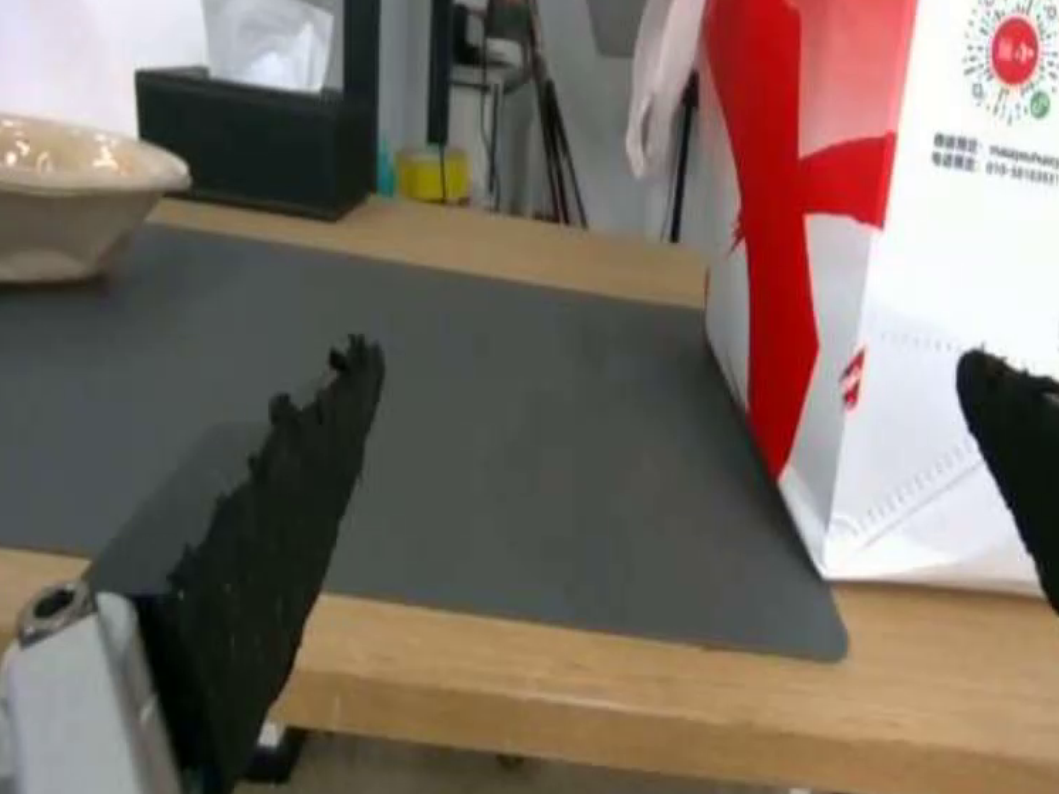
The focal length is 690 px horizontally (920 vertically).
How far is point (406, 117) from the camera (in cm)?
145.9
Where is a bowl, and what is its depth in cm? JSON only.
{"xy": [29, 198], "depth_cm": 43.9}
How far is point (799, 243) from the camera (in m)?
0.357
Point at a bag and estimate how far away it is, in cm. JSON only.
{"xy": [1008, 183], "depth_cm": 31.7}
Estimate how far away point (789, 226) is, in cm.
36.2
